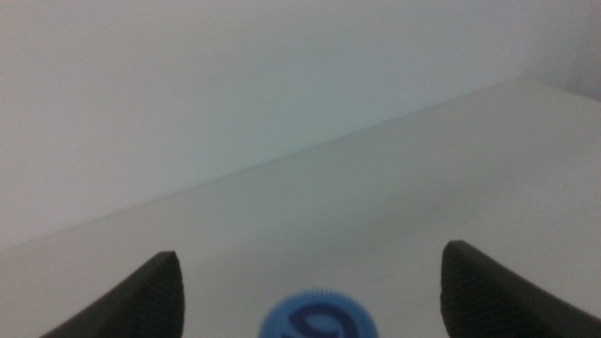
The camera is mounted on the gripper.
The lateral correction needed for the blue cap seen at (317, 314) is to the right.
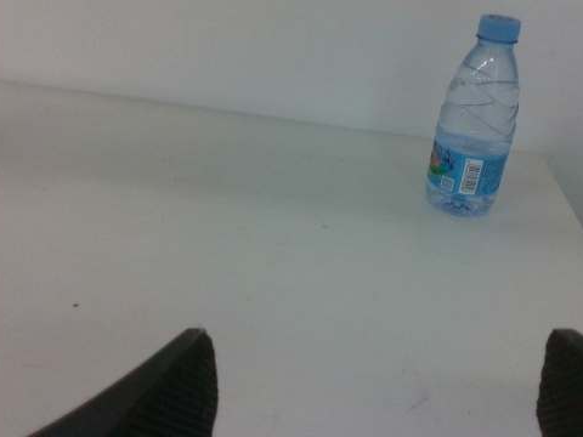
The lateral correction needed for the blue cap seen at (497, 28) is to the right.
